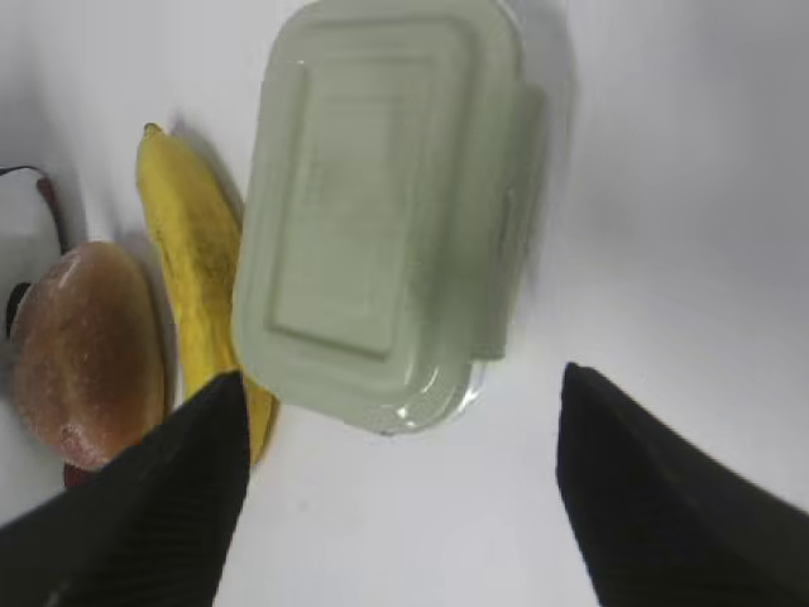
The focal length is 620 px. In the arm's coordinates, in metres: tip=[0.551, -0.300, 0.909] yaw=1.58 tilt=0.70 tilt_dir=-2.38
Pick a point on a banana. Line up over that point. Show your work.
Banana: at (196, 253)
Spot straight below the gripper: (557, 367)
Offset right in the image ~ -0.152 m
Offset up in the image ~ 0.047 m
Image right, in the arm's axes = (cos(yaw), sin(yaw)) = (cos(1.58), sin(1.58)) = (-0.009, 1.000)
Image up, in the arm's axes = (-sin(yaw), cos(yaw)) = (-1.000, -0.009)
Move = offset right * image right + offset up * image up = -0.152 * (-0.009, 1.000) + 0.047 * (-1.000, -0.009) = (-0.046, -0.152) m
New position = tip + move = (0.551, -0.300) + (-0.046, -0.152) = (0.505, -0.452) m
Distance to move = sqrt((-0.046)**2 + (-0.152)**2) = 0.159 m
Lined up to begin with (within 0.02 m)? 0.159 >= 0.02, so no
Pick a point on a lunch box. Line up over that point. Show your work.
Lunch box: at (378, 202)
Spot straight below the gripper: (557, 367)
Offset right in the image ~ -0.041 m
Offset up in the image ~ 0.055 m
Image right, in the arm's axes = (cos(yaw), sin(yaw)) = (cos(1.58), sin(1.58)) = (-0.009, 1.000)
Image up, in the arm's axes = (-sin(yaw), cos(yaw)) = (-1.000, -0.009)
Move = offset right * image right + offset up * image up = -0.041 * (-0.009, 1.000) + 0.055 * (-1.000, -0.009) = (-0.055, -0.041) m
New position = tip + move = (0.551, -0.300) + (-0.055, -0.041) = (0.496, -0.341) m
Distance to move = sqrt((-0.055)**2 + (-0.041)**2) = 0.069 m
Lined up to begin with (within 0.02 m)? 0.069 >= 0.02, so no
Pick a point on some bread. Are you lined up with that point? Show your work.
Bread: at (89, 348)
Spot straight below the gripper: (557, 367)
Offset right in the image ~ -0.206 m
Offset up in the image ~ 0.006 m
Image right, in the arm's axes = (cos(yaw), sin(yaw)) = (cos(1.58), sin(1.58)) = (-0.009, 1.000)
Image up, in the arm's axes = (-sin(yaw), cos(yaw)) = (-1.000, -0.009)
Move = offset right * image right + offset up * image up = -0.206 * (-0.009, 1.000) + 0.006 * (-1.000, -0.009) = (-0.004, -0.206) m
New position = tip + move = (0.551, -0.300) + (-0.004, -0.206) = (0.547, -0.506) m
Distance to move = sqrt((-0.004)**2 + (-0.206)**2) = 0.206 m
Lined up (within 0.02 m)? 0.206 >= 0.02, so no
